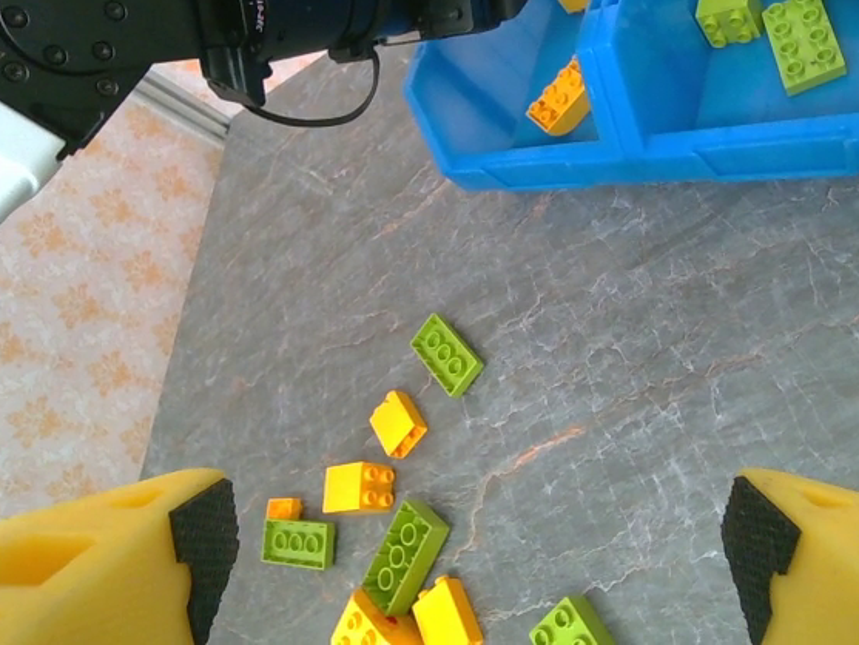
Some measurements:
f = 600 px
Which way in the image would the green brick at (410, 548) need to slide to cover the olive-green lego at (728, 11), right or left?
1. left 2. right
2
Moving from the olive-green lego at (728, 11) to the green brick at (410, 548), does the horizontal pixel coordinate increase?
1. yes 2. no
2
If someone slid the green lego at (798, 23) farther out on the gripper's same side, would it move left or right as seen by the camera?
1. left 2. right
2
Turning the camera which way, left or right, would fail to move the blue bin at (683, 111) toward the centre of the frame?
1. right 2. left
2
